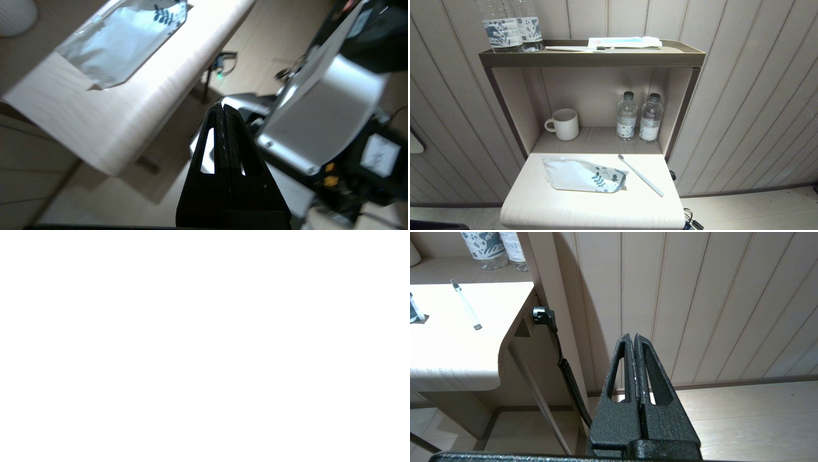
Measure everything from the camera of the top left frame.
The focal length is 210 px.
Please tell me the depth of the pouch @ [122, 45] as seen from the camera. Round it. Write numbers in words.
Thirty centimetres
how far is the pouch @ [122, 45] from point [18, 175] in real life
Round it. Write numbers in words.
Seventy-two centimetres
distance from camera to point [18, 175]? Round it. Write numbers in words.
Seventy centimetres
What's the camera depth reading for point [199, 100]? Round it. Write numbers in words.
One hundred eighteen centimetres
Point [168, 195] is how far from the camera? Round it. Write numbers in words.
One hundred three centimetres
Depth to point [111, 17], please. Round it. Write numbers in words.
Twenty-six centimetres
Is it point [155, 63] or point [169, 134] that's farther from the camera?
Point [169, 134]
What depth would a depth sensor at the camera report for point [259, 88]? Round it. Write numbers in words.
One hundred twenty centimetres
